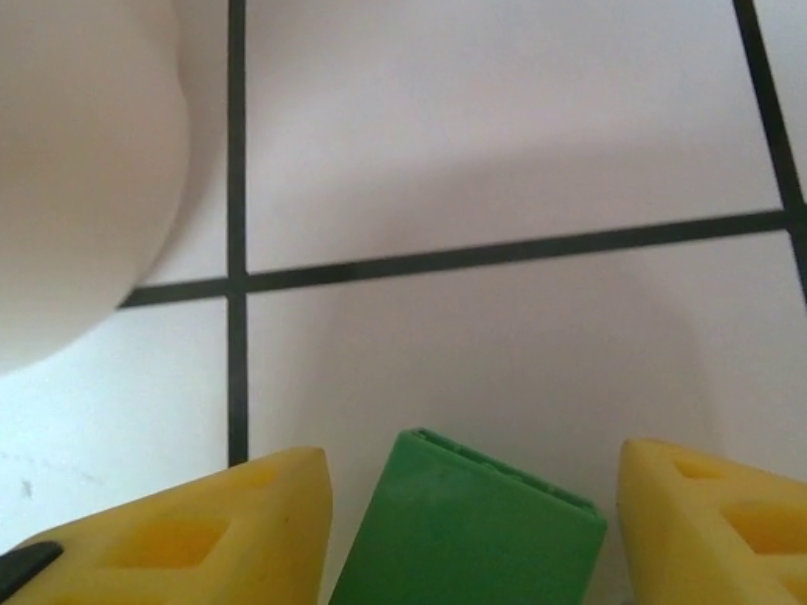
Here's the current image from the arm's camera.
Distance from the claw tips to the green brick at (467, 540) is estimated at 0.5 inches.
